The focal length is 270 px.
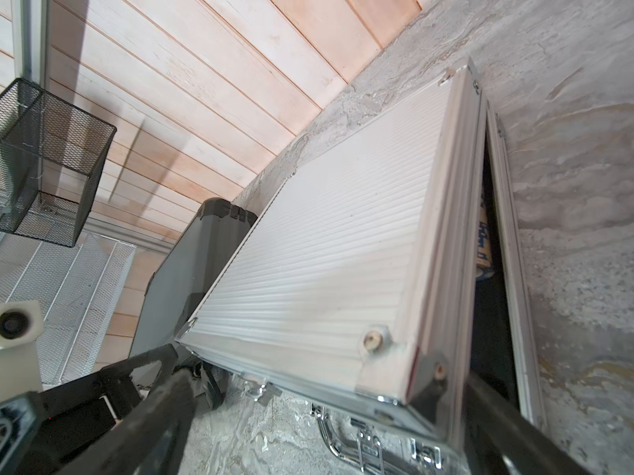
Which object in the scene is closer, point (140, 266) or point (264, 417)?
point (264, 417)

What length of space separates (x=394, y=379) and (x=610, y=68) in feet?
0.775

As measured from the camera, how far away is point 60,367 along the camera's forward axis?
62.2cm

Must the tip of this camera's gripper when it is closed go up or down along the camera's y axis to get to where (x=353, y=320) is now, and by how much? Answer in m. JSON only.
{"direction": "up", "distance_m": 0.022}

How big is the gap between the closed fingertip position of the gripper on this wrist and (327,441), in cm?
19.1

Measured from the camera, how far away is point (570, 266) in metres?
0.150

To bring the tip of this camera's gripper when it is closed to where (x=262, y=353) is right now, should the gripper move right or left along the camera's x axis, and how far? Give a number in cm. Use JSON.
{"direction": "left", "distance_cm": 2.7}

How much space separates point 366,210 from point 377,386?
3.33 inches

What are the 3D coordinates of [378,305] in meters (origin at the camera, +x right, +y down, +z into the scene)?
(0.021, 0.022, 0.090)

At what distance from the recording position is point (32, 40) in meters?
0.387

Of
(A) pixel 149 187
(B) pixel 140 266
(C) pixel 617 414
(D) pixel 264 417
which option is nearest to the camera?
(C) pixel 617 414

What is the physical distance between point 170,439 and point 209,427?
0.427m

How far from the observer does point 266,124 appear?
533mm

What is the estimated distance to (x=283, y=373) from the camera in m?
0.098

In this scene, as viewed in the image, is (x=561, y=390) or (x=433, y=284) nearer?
(x=433, y=284)

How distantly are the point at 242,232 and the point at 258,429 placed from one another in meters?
0.254

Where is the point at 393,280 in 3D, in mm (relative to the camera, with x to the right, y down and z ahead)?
(27, 14, 92)

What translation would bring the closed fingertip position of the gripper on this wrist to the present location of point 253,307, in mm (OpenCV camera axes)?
(-43, -9, 72)

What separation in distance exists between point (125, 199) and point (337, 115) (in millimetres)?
618

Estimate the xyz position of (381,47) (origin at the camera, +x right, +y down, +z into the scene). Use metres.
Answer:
(0.099, -0.271, 0.398)

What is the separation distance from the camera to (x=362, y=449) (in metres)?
0.215

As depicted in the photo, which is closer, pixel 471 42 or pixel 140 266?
pixel 471 42

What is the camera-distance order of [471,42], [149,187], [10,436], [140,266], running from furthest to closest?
[140,266] → [149,187] → [471,42] → [10,436]

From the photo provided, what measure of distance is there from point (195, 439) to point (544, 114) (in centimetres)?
58.8

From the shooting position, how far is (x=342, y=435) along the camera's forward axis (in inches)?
9.21

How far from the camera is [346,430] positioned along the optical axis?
0.232 meters

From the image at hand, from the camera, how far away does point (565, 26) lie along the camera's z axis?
0.630 feet
